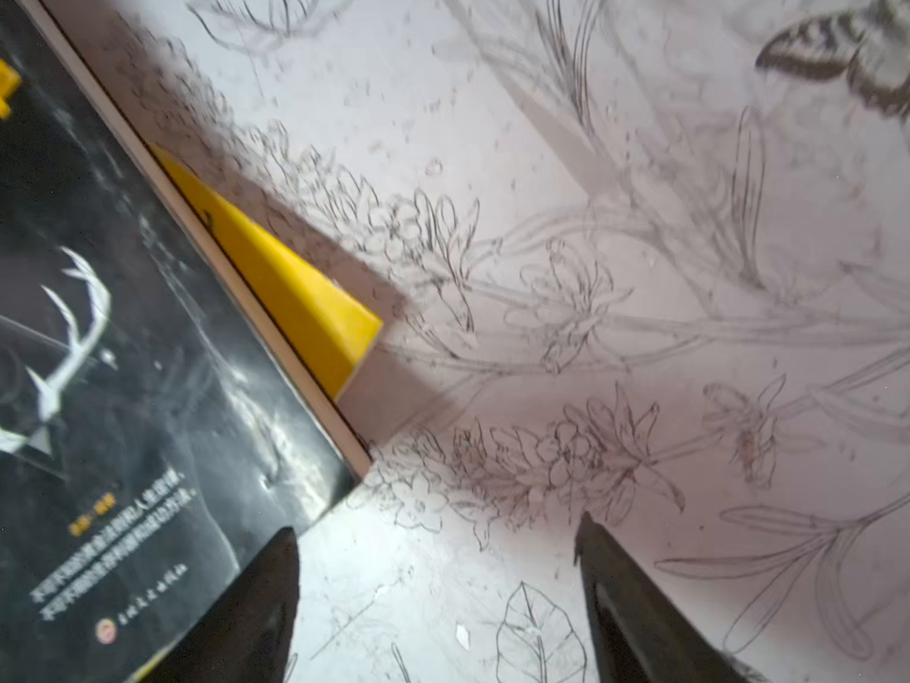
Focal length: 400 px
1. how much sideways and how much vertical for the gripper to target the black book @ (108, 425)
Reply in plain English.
Needs 10 cm to the left and 1 cm up to point at the black book @ (108, 425).
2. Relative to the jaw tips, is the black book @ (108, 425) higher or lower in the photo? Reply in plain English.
In the photo, the black book @ (108, 425) appears higher than the jaw tips.
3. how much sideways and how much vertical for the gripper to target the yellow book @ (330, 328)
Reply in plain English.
Needs 3 cm to the left and 2 cm up to point at the yellow book @ (330, 328).
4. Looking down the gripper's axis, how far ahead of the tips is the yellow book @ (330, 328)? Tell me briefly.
Estimated 6 cm.
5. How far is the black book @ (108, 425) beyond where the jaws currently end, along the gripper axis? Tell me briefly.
3 cm in the pointing direction.
